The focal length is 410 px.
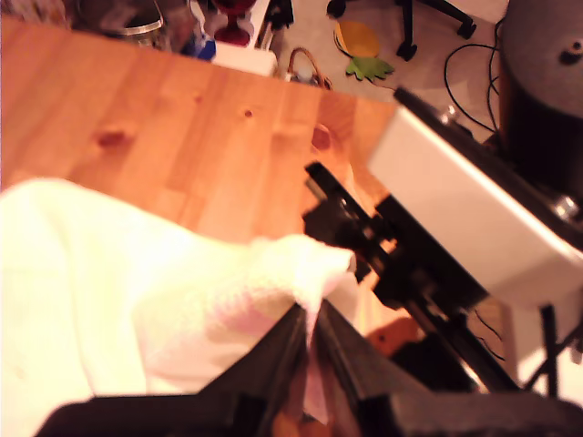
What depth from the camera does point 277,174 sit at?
1.523ft

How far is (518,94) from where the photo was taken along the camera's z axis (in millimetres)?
129

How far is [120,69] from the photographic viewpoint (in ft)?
1.701

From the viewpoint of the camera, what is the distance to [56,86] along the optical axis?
487 millimetres

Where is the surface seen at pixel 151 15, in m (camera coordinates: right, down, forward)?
(-0.291, -0.411, 0.805)

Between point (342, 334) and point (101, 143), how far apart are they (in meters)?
0.432

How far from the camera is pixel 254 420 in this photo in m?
0.064

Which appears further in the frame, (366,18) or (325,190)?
(366,18)

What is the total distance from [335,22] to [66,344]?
2.095 meters

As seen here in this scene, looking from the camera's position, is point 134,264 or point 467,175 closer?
point 467,175

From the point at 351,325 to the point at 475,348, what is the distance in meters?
0.095

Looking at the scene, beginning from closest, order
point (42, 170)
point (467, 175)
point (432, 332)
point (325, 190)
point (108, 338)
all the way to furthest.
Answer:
point (467, 175)
point (432, 332)
point (325, 190)
point (108, 338)
point (42, 170)

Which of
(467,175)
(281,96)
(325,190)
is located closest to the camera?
(467,175)

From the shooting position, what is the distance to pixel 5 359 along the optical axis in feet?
0.962

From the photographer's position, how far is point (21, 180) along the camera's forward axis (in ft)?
1.348

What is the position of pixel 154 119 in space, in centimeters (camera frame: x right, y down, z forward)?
(-17.1, -12.5, 48.1)

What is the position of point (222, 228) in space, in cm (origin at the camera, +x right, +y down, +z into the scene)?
(-8.0, 0.1, 41.6)

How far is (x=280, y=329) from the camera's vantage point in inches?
4.28

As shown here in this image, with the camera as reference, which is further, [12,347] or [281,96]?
[281,96]

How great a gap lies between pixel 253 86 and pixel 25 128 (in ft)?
0.869

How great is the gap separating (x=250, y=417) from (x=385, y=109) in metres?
0.530

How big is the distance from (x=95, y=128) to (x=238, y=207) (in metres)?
0.188

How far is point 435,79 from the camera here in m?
1.940
